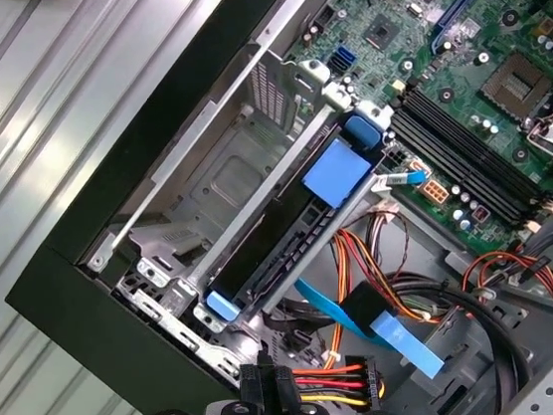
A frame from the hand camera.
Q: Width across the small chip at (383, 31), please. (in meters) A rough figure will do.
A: Around 0.02 meters
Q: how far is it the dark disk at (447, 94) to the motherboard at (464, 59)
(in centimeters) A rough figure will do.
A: Around 3 centimeters
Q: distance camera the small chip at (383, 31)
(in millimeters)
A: Around 307 millimeters
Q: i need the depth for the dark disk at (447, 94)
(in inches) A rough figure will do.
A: Around 12 inches
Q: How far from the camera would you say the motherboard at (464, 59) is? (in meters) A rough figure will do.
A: Around 0.31 meters
